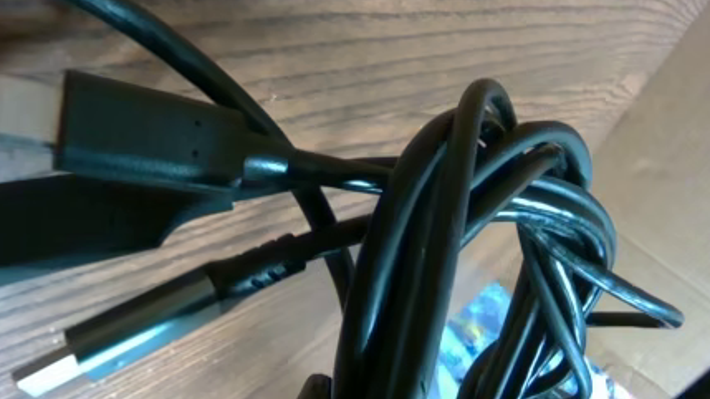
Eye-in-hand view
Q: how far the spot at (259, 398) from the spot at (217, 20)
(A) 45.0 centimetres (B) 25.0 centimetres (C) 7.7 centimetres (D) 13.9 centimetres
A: B
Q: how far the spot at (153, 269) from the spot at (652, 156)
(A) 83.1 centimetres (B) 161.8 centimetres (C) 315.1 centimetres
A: A
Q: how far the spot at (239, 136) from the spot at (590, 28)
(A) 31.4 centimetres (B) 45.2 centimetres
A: A
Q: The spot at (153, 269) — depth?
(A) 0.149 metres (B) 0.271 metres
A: A
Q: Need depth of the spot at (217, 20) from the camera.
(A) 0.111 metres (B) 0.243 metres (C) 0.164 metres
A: A
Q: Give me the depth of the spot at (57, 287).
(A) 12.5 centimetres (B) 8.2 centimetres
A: A
